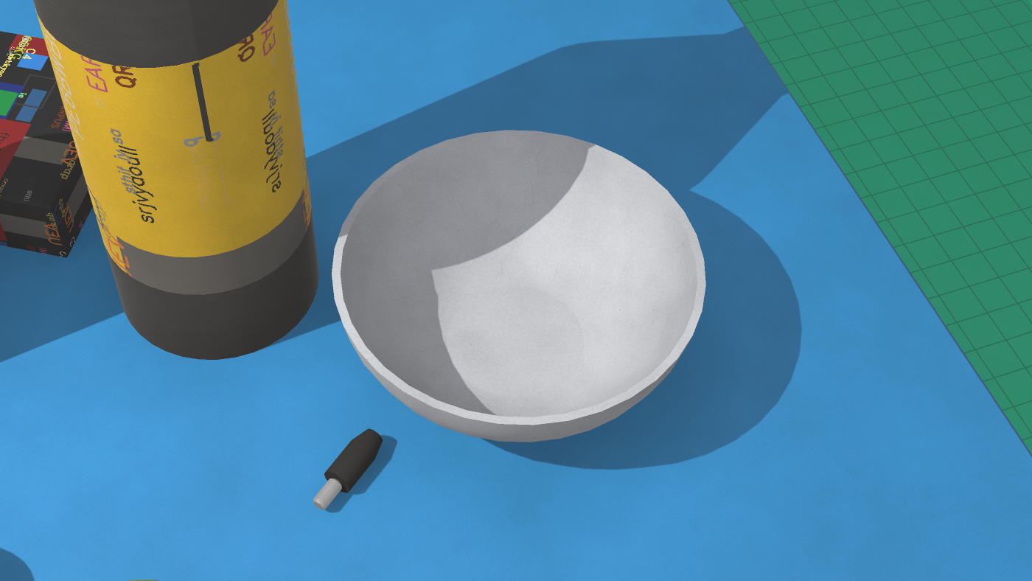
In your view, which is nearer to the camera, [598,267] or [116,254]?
[116,254]

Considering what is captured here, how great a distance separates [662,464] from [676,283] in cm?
6.6

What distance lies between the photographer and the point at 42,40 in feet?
2.059

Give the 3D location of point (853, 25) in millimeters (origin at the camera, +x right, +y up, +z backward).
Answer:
(430, 337, -1967)

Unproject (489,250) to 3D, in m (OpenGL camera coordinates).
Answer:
(-0.010, 0.015, -0.596)

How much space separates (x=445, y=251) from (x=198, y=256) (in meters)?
0.105

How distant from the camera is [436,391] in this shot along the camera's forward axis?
1.828 feet

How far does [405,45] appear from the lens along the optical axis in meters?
0.676

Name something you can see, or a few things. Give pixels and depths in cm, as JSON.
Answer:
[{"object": "plug", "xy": [349, 467], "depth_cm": 53.4}]

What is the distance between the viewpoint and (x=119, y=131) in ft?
1.565

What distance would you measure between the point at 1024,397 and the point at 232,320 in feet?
4.106

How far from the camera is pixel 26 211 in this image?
579 mm

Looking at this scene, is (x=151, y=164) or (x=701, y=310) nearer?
(x=151, y=164)

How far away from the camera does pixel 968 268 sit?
1732 mm

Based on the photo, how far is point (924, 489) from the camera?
547 mm

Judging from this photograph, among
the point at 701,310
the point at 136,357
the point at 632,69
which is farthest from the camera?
the point at 632,69

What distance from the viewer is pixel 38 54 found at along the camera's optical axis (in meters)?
0.622

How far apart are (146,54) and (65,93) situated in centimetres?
4.8
